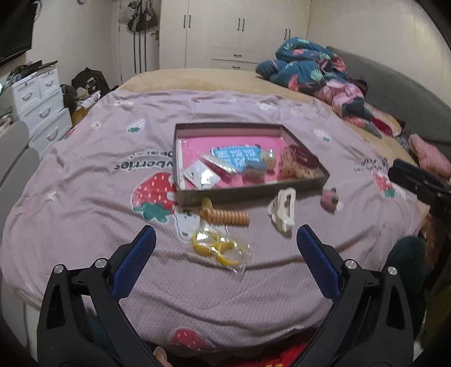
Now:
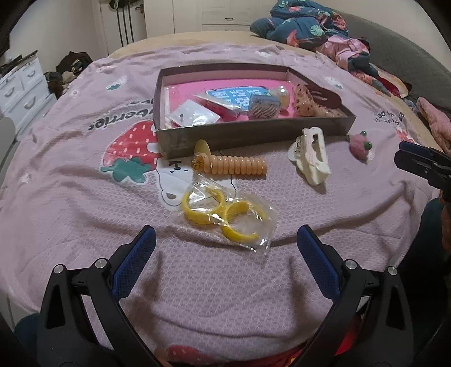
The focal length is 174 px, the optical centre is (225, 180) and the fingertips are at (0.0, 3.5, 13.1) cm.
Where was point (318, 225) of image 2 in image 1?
[281, 259]
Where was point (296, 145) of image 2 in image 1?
[273, 203]
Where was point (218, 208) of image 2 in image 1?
[215, 244]
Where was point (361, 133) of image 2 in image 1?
[331, 189]
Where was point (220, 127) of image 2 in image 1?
[219, 190]
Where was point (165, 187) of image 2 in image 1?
[181, 227]
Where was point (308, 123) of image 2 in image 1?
[286, 184]
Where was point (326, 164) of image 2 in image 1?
[292, 219]
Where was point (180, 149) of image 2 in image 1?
[191, 202]
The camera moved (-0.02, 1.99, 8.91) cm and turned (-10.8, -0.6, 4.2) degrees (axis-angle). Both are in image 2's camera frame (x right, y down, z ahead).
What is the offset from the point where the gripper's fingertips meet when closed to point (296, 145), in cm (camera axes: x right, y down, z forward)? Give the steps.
In image 1: (273, 203)
Lens distortion: too large to triangulate
Estimated depth ≈ 19.1 cm
Right of the camera ≈ 8.4 cm
Down from the camera ≈ -4.0 cm
From the fingertips = (right, down, depth) - fingertips = (8.4, -4.0, 19.1) - (0.0, 3.5, 13.1) = (8.4, -7.5, 6.0) cm
Between the fingers? no
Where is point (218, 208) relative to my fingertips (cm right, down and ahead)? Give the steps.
In image 1: (215, 244)
Lens distortion: small
Corrected for the turn = (215, 244) rotated by (10.8, 0.6, -4.2) degrees = (221, 209)
Shift in x = 221 - 218 = 3 px, too small to triangulate
Estimated depth ≈ 13.8 cm
Right of the camera = (x - centre x) · depth / focal length = (218 - 225) · 13.8 / 174 = -0.6 cm
Down from the camera = (y - centre y) · depth / focal length = (208 - 180) · 13.8 / 174 = 2.2 cm
From the fingertips = (right, down, depth) - fingertips = (-0.6, 2.2, 13.8) - (0.0, 3.5, 13.1) = (-0.6, -1.3, 0.7) cm
Between the fingers? maybe
